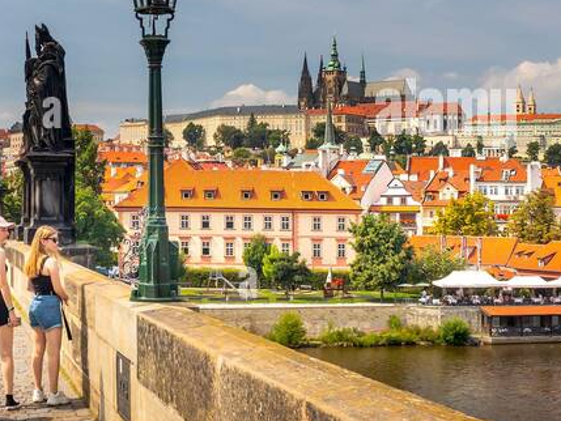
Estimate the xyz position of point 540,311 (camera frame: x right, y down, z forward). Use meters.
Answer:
(13.21, 5.19, 55.66)

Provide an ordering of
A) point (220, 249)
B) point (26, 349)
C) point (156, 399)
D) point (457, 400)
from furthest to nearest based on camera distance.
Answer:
point (220, 249) → point (457, 400) → point (26, 349) → point (156, 399)

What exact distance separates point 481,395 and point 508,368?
701 cm

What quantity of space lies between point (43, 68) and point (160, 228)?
10735 millimetres

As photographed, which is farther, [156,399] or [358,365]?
[358,365]

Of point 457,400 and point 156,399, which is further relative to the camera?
point 457,400

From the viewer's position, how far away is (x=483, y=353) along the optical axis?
50633 millimetres

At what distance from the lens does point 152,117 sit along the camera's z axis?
8.36m

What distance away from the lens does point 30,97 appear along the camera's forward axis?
18.7 meters

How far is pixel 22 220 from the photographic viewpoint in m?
20.4

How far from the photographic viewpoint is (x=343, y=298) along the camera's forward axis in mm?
60085

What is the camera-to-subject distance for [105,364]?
26.6ft

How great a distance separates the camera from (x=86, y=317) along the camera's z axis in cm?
904

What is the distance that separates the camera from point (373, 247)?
61854 millimetres

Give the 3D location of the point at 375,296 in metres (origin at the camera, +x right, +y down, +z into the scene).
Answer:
(5.29, 4.72, 61.48)

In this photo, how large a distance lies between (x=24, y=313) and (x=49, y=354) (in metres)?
4.93

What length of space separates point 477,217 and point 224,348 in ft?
235

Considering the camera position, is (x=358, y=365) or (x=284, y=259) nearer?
(x=358, y=365)

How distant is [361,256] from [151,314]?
55.8 metres

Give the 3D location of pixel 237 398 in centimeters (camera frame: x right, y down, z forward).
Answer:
(-17, 79, 479)

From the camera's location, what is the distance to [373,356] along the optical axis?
48.8 metres

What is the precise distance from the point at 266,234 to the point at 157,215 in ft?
218

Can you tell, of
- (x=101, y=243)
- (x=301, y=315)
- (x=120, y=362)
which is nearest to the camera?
(x=120, y=362)
